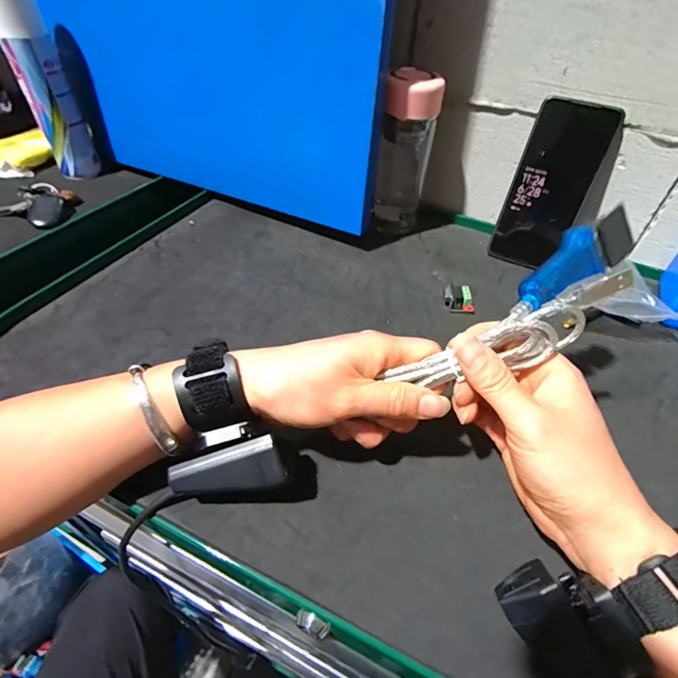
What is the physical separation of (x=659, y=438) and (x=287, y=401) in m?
0.295

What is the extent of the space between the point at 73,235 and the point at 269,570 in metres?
0.461

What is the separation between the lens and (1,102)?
27.69 inches

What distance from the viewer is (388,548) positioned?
0.787ft

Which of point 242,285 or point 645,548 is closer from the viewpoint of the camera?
point 645,548

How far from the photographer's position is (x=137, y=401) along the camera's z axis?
23.1 cm

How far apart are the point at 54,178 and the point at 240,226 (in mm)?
295

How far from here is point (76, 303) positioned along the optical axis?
1.281 feet

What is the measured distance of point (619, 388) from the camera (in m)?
0.347

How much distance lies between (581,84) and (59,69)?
0.585 metres

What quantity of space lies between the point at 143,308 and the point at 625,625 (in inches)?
16.28

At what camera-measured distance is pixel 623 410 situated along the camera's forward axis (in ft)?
1.071

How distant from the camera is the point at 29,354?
1.122 feet

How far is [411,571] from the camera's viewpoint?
23.2 cm

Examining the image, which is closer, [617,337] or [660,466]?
[660,466]

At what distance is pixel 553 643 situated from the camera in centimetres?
17.8

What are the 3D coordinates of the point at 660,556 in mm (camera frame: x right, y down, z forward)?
(147, 99, 176)

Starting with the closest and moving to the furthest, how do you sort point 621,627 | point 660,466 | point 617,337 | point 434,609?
point 621,627
point 434,609
point 660,466
point 617,337

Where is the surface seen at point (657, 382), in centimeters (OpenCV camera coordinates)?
(28.3, 3.9, 35.2)

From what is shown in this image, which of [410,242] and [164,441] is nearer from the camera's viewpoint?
[164,441]

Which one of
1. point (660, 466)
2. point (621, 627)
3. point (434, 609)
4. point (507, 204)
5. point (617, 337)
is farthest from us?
point (507, 204)

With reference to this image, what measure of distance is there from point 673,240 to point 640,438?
0.261 m

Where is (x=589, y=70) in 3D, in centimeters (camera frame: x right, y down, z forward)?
(23.8, -25.4, 39.6)
